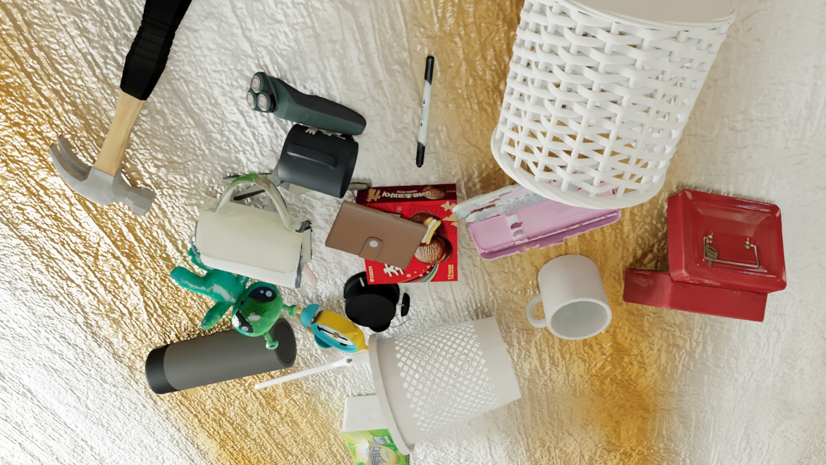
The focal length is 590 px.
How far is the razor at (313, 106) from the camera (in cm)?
70.1
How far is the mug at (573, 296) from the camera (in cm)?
88.2
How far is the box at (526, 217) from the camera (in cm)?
78.2
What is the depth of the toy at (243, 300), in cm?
88.9
